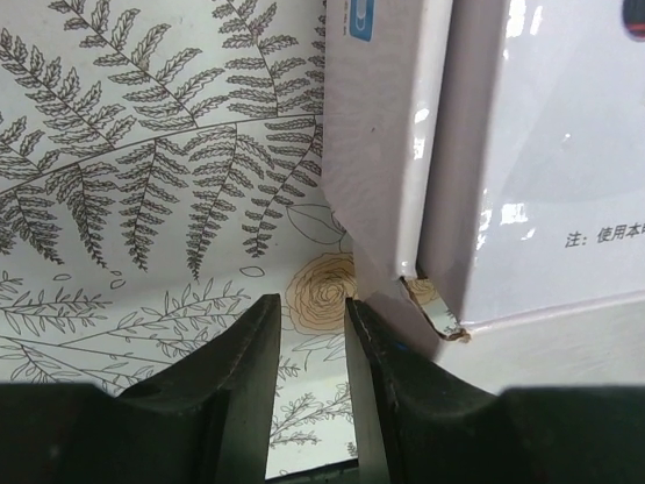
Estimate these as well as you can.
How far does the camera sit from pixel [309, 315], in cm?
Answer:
18.7 centimeters.
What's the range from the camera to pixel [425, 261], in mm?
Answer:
It's roughly 105 millimeters from the lens.
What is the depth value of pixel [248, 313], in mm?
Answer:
Depth: 124 millimeters.
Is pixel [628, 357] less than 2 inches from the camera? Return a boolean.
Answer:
False
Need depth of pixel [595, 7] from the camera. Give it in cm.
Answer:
Around 7.7 centimeters.
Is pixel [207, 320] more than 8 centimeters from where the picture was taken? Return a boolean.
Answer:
True
